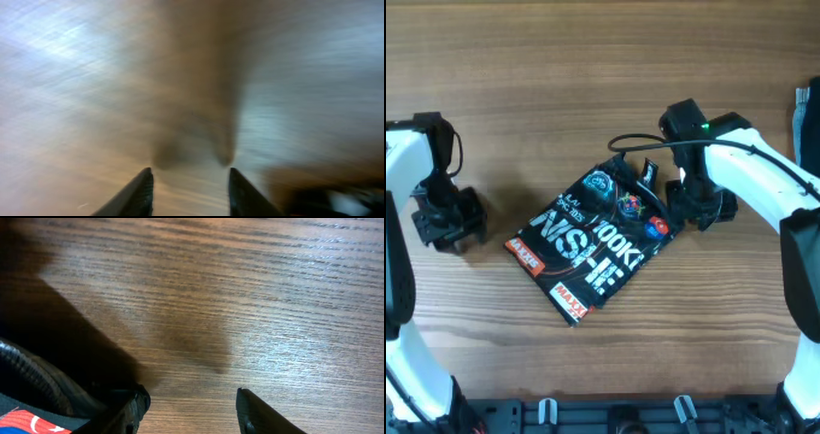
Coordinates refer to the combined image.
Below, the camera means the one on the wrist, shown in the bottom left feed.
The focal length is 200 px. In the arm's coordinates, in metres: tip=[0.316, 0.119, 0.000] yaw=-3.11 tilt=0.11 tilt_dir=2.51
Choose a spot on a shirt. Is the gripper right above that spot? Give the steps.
Shirt: pixel (27, 421)
Spot straight below the gripper: (188, 379)
Gap right in the image ≈ -0.086 m
Gap up in the image ≈ -0.017 m
Image right, in the arm's axes = (cos(yaw), sin(yaw)) = (cos(-3.11), sin(-3.11)) = (-1.000, -0.032)
Image up, in the arm's axes = (-sin(yaw), cos(yaw)) = (0.032, -1.000)
Move = gap right × image right + gap up × image up = -0.086 × (-1.000, -0.032) + (-0.017) × (0.032, -1.000) = (0.085, 0.020) m
Target = tip + move = (0.316, 0.119) + (0.085, 0.020) = (0.401, 0.139) m
Distance to move = √(0.085² + 0.020²) = 0.087 m
Lined up (within 0.02 m)? 0.087 ≥ 0.02, so no
